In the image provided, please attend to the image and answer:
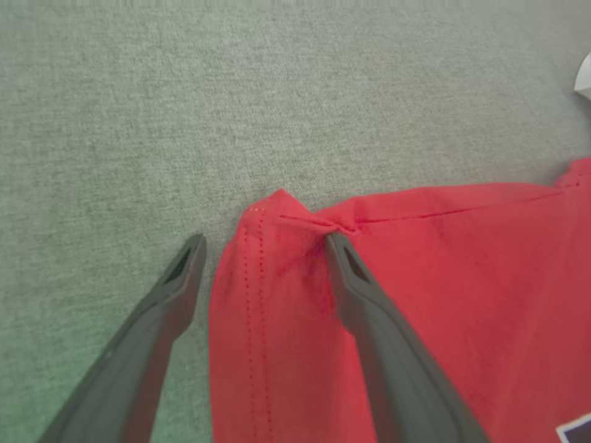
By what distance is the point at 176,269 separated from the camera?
0.085 m

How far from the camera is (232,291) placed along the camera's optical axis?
9.7 centimetres

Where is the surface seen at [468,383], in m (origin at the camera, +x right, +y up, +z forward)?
(0.068, -0.063, 0.119)

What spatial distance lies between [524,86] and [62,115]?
0.274 metres

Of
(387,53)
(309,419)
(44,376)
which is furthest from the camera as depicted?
(387,53)

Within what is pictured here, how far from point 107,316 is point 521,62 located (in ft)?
0.989

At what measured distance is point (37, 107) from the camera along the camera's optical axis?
0.306 feet

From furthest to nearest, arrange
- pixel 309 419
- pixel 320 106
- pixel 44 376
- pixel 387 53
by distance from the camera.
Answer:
pixel 387 53 → pixel 320 106 → pixel 309 419 → pixel 44 376

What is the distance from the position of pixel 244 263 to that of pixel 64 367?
61mm

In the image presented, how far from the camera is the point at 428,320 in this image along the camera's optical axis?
0.122 metres

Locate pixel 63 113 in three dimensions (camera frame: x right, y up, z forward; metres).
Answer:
(-0.081, 0.038, 0.096)

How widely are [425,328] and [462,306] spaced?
21 millimetres

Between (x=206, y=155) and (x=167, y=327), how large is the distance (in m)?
0.065

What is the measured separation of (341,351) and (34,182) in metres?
0.117

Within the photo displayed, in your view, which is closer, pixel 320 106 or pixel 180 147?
pixel 180 147

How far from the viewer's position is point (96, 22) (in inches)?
4.43

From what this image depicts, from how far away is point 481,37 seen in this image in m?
0.221

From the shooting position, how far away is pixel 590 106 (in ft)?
0.812

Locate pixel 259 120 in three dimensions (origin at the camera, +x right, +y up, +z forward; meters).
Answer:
(-0.015, 0.042, 0.125)

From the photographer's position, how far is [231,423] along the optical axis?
8.6cm

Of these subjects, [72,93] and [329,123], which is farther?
[329,123]

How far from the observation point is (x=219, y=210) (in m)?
0.107
